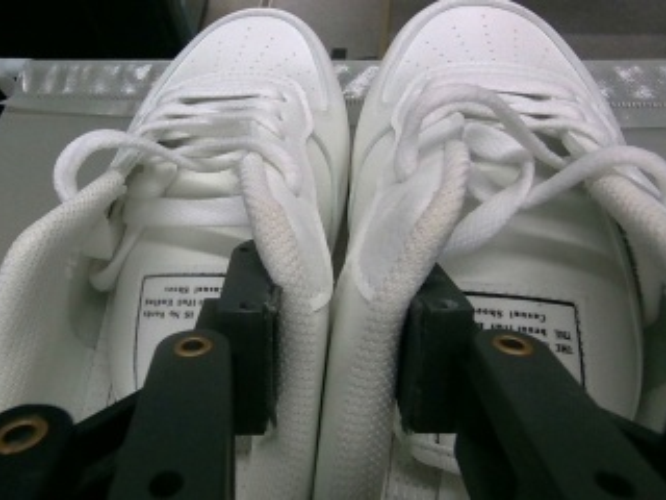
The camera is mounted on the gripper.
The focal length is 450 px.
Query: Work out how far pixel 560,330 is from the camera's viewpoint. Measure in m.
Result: ~0.111m
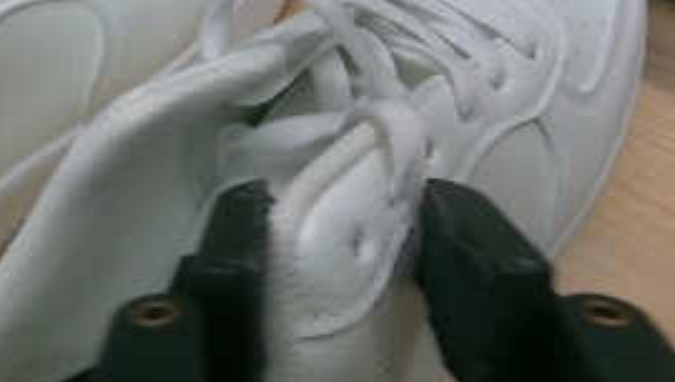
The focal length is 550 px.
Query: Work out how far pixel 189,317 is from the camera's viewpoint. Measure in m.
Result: ~0.064m
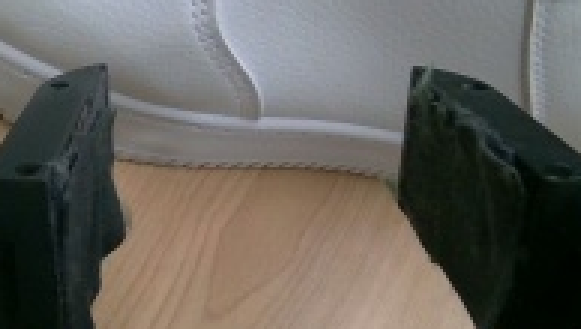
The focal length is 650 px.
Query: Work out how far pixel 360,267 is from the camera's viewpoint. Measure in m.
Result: ~0.209m
